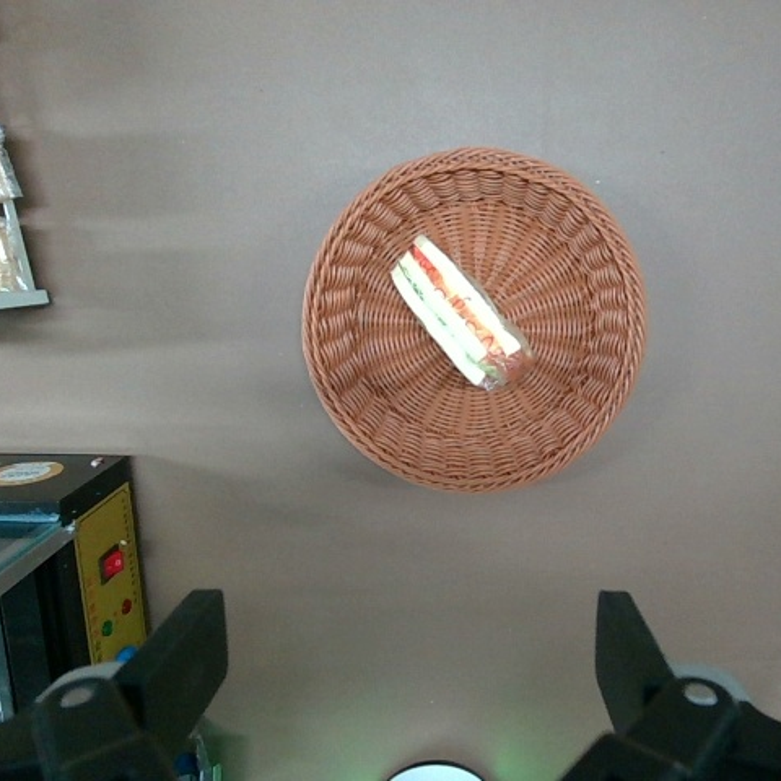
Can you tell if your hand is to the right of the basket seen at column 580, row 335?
No.
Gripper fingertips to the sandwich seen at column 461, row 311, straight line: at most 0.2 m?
No.
